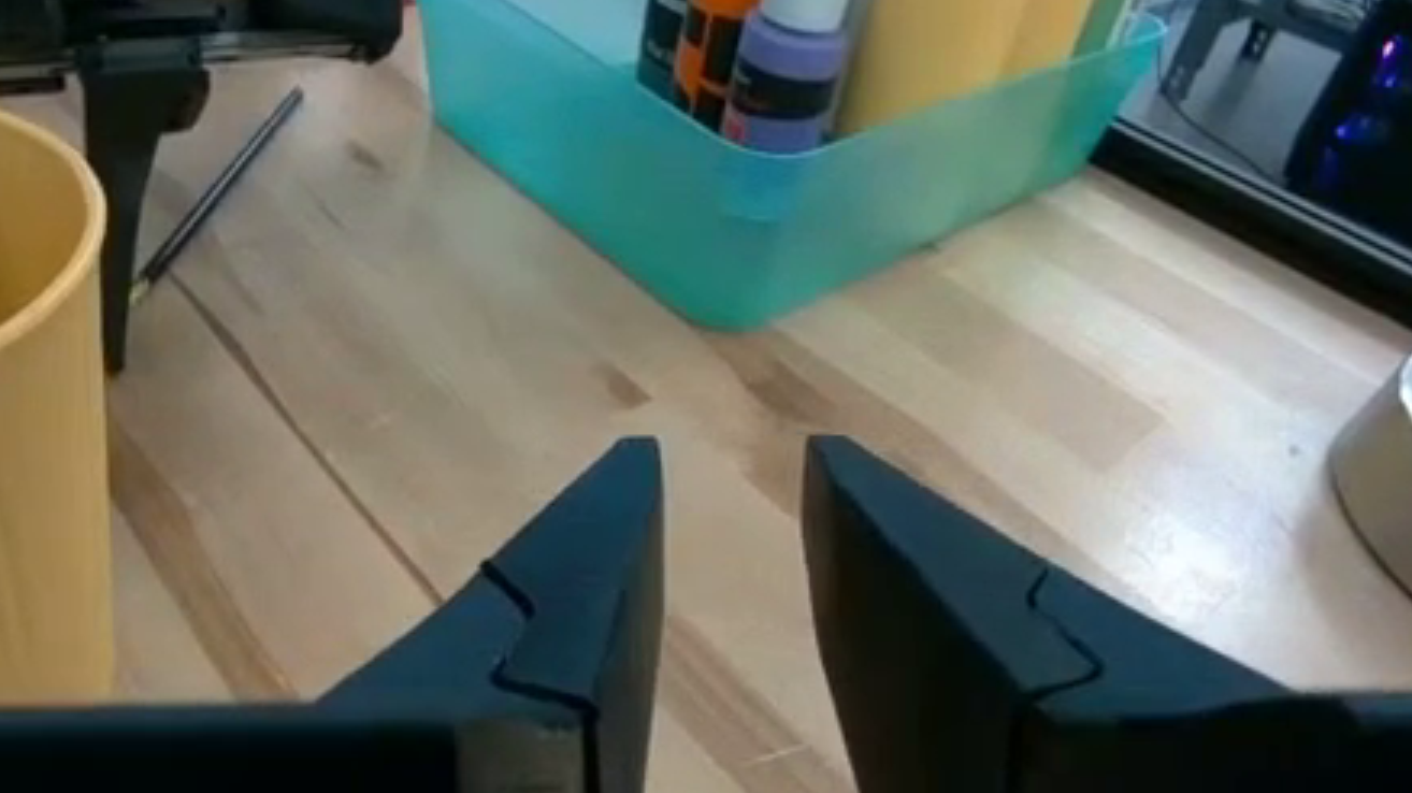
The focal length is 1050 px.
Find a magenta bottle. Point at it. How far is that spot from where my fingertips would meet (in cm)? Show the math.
Where the fingertips would meet: pixel (756, 486), depth ≈ 10.9 cm
Magenta bottle: pixel (794, 43), depth ≈ 32.2 cm
Ahead = object depth - fingertip depth = 32.2 - 10.9 = 21.3 cm
Right of the fingertips ≈ 3.2 cm
Down from the fingertips ≈ -10.0 cm
Straight-line distance = √(ahead² + right² + down²) = √(21.3² + 3.2² + (-10.0)²) = 23.7 cm
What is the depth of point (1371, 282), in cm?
40.1
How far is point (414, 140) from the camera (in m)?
0.392
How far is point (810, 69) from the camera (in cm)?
32.5
